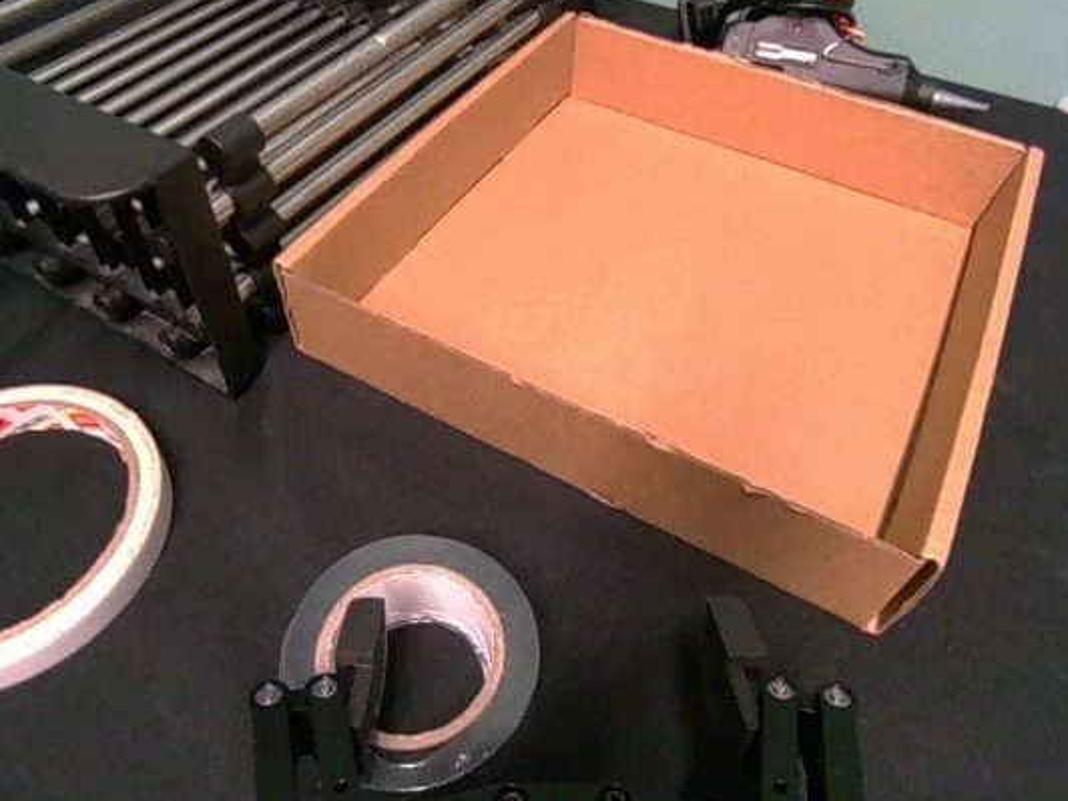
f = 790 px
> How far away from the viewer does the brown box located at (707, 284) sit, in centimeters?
29.7 centimeters.
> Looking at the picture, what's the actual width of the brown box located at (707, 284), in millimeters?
202 millimeters.
